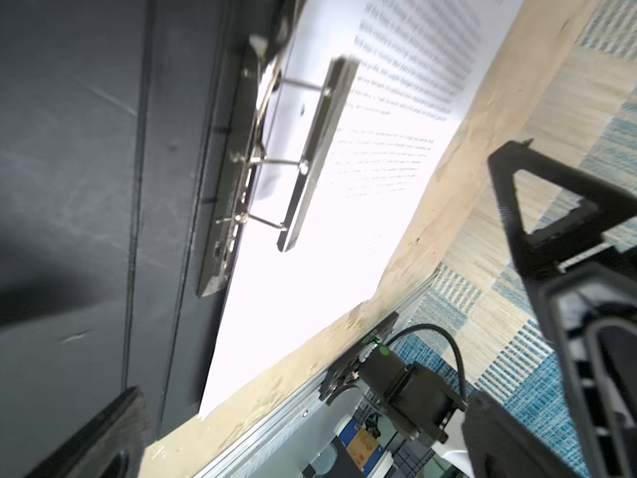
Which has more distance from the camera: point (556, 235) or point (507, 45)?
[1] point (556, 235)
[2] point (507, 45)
[2] point (507, 45)
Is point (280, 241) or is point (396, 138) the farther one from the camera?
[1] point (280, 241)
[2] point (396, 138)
[2] point (396, 138)
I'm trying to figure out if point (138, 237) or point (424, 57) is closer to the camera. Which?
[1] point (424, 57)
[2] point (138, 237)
[2] point (138, 237)
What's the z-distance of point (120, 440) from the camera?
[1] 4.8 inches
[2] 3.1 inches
[2] 3.1 inches
